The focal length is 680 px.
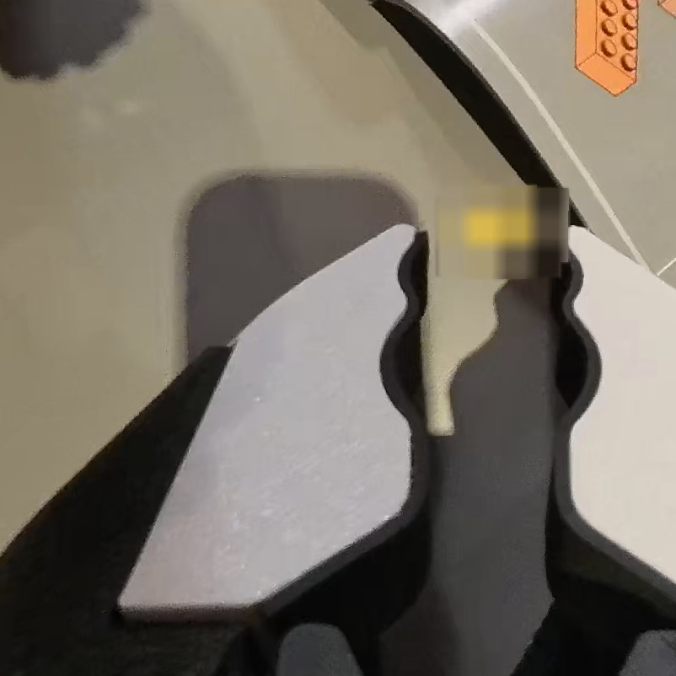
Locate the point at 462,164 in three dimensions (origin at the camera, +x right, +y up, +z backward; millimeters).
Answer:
(29, 39, -148)

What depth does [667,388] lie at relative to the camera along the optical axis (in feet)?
0.270

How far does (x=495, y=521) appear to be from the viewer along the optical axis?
140mm

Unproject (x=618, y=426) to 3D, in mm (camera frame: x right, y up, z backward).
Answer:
(35, -11, -79)

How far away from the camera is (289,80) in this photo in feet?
0.504

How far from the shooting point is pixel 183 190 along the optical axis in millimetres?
153

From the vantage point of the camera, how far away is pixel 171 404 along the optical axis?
3.65 inches

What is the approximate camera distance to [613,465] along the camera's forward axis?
7.4cm

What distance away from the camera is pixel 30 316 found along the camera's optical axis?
15.3 cm

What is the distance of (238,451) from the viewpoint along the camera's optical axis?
3.34 inches

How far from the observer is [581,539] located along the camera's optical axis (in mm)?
68
